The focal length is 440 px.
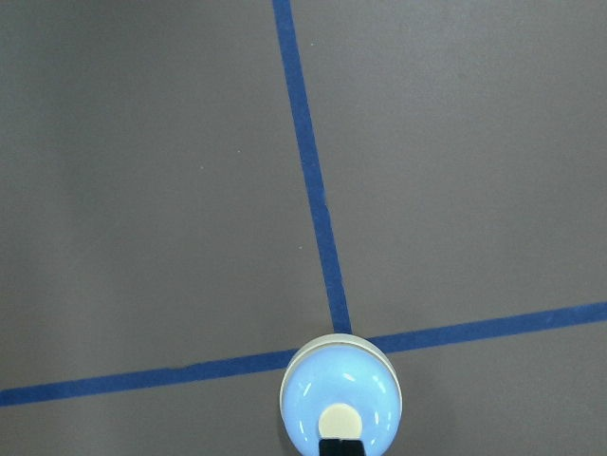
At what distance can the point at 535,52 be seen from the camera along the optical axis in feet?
0.774

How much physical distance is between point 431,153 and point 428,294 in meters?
0.078

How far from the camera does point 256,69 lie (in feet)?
0.821

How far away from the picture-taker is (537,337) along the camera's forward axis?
23.4 cm

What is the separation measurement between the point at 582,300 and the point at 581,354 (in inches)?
1.13

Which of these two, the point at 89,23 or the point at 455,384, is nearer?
the point at 455,384

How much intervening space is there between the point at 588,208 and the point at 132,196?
25.3cm

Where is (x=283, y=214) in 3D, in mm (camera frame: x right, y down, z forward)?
(-12, -7, 248)

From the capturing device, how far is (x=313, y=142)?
0.247m

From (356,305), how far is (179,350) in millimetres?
105

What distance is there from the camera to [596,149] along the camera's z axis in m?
0.232

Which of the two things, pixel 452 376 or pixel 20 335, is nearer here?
pixel 452 376

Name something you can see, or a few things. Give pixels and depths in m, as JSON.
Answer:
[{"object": "bell", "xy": [340, 400], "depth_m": 0.203}]

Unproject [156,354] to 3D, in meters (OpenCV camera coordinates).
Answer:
(-0.085, 0.075, 0.254)

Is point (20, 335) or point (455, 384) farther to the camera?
point (20, 335)

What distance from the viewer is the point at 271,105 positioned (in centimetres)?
24.9

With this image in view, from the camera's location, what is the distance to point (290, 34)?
9.79 inches

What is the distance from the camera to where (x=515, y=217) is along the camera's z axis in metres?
0.236
